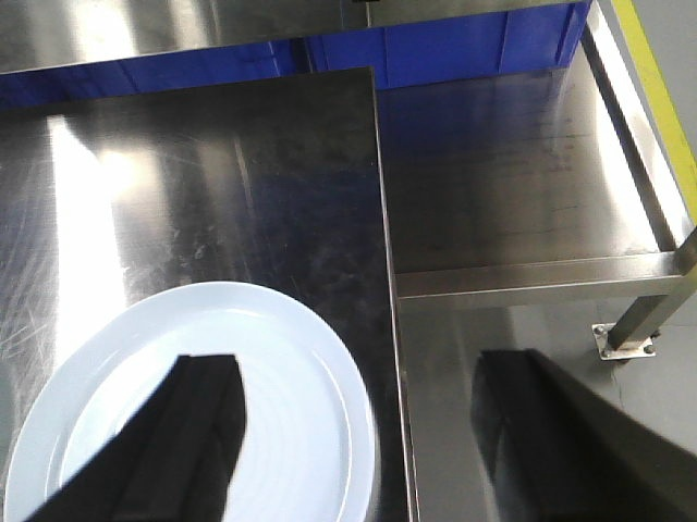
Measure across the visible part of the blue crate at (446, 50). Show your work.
Actual size ≈ 45.3 cm
Endpoints: (314, 68), (581, 32)
Apparent size = √((581 − 314)² + (68 − 32)²) = 269 px
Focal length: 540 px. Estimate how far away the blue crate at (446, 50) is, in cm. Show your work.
Depth = focal length × actual size ÷ apparent size = 540 × 45.3 ÷ 269 = 90.9 cm
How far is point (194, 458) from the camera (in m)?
0.08
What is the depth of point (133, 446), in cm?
8.2
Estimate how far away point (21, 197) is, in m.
0.41
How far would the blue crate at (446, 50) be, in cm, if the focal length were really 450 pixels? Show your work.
Depth = focal length × actual size ÷ apparent size = 450 × 45.3 ÷ 269 = 75.8 cm
